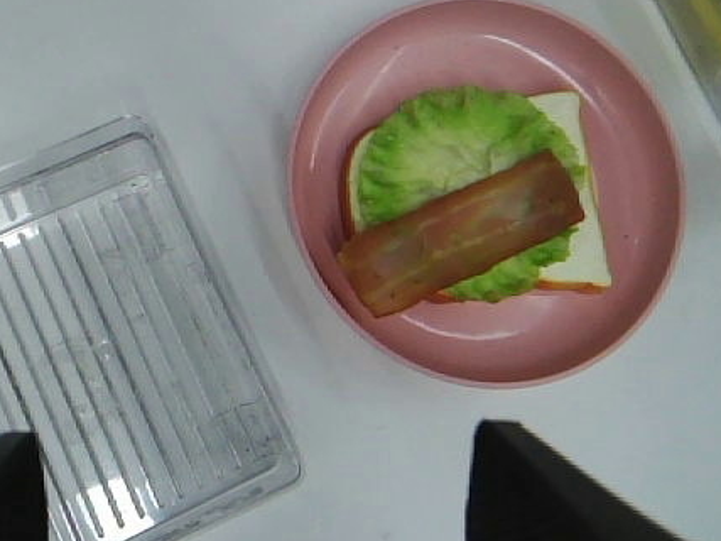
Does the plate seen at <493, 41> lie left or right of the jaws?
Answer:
Right
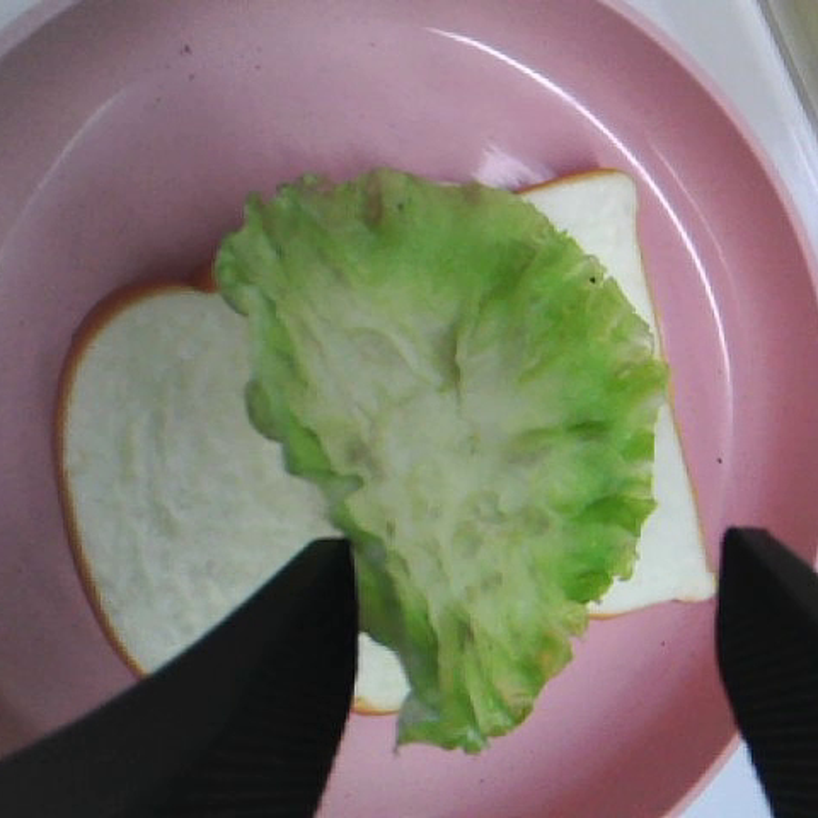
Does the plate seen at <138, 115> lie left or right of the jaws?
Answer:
Left
